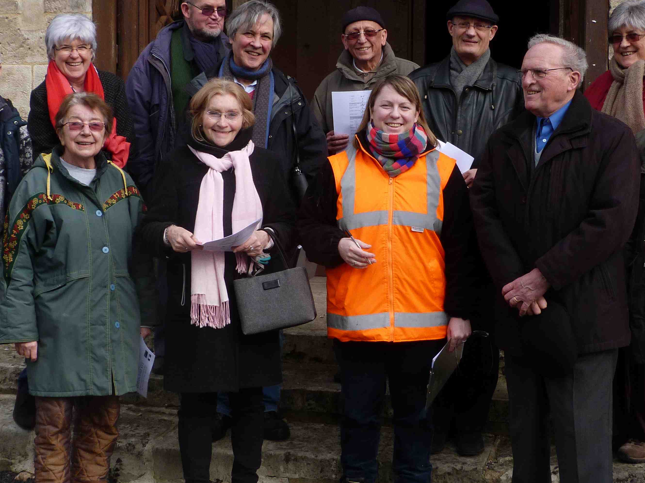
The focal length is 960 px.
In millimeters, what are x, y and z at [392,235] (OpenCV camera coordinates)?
(239, -22, 3250)

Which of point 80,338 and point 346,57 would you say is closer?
point 80,338

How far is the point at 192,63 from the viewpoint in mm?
4051

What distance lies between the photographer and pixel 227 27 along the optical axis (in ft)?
12.6

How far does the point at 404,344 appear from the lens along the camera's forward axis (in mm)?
3284

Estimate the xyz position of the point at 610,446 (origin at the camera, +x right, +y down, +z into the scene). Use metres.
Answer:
(0.94, 0.67, 3.11)

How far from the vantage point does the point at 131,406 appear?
4431 millimetres

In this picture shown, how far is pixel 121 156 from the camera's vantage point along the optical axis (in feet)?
11.8

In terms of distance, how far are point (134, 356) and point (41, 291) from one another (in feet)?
1.29

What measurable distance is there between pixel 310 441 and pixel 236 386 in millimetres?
747

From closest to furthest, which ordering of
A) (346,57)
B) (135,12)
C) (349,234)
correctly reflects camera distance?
1. (349,234)
2. (346,57)
3. (135,12)

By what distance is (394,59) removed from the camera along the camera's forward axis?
13.1 ft

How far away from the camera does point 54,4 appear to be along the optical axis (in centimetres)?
491

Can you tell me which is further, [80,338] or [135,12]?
[135,12]

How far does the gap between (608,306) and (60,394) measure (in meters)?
1.85

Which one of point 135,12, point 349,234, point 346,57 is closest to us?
point 349,234

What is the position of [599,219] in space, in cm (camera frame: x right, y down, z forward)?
(86, -7, 294)

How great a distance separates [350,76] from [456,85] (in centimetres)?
45

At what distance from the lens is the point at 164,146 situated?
158 inches

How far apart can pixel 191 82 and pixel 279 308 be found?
112cm

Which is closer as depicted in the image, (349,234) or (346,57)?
(349,234)

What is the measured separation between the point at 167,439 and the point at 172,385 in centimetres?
73

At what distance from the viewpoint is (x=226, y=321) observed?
10.9 feet
